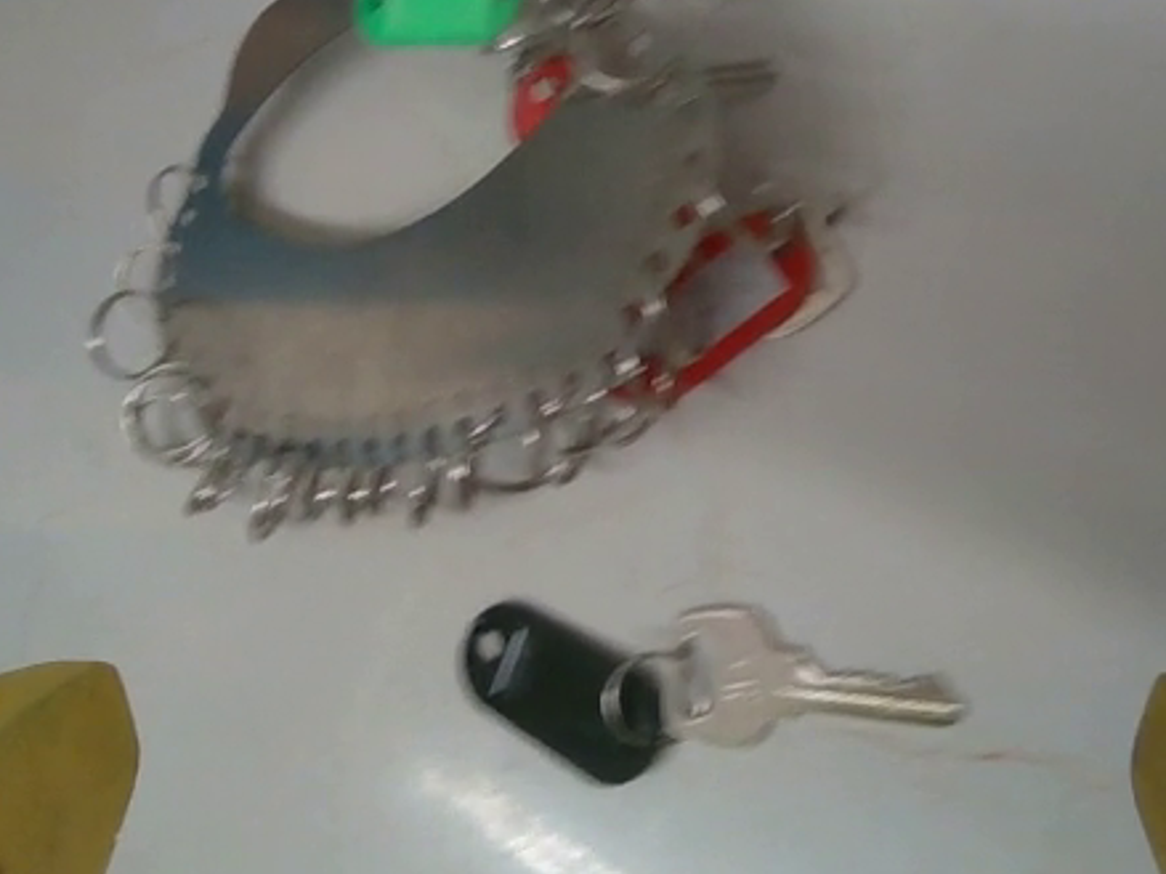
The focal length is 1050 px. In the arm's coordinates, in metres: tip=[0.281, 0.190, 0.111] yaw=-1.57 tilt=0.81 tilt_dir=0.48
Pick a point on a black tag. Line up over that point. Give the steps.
Black tag: pixel (537, 673)
Where the gripper would land: (883, 657)
Offset right in the picture ≈ -0.069 m
Offset up in the picture ≈ -0.005 m
Picture right, in the arm's axes = (cos(yaw), sin(yaw)) = (cos(-1.57), sin(-1.57)) = (0.001, -1.000)
Picture up, in the arm's axes = (-sin(yaw), cos(yaw)) = (1.000, 0.001)
Move = offset right * picture right + offset up * picture up = -0.069 * (0.001, -1.000) + (-0.005) * (1.000, 0.001) = (-0.005, 0.069) m
New position = tip + move = (0.281, 0.190) + (-0.005, 0.069) = (0.276, 0.259) m
Length of the move = sqrt((-0.005)^2 + 0.069^2) = 0.069 m
Lined up to begin with (within 0.02 m)? 0.069 >= 0.02, so no
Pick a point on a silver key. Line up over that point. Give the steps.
Silver key: pixel (739, 681)
Where the gripper would land: (883, 657)
Offset right in the picture ≈ -0.027 m
Offset up in the picture ≈ -0.005 m
Picture right, in the arm's axes = (cos(yaw), sin(yaw)) = (cos(-1.57), sin(-1.57)) = (0.001, -1.000)
Picture up, in the arm's axes = (-sin(yaw), cos(yaw)) = (1.000, 0.001)
Move = offset right * picture right + offset up * picture up = -0.027 * (0.001, -1.000) + (-0.005) * (1.000, 0.001) = (-0.005, 0.027) m
New position = tip + move = (0.281, 0.190) + (-0.005, 0.027) = (0.276, 0.217) m
Length of the move = sqrt((-0.005)^2 + 0.027^2) = 0.027 m
Lined up to begin with (within 0.02 m)? 0.027 >= 0.02, so no
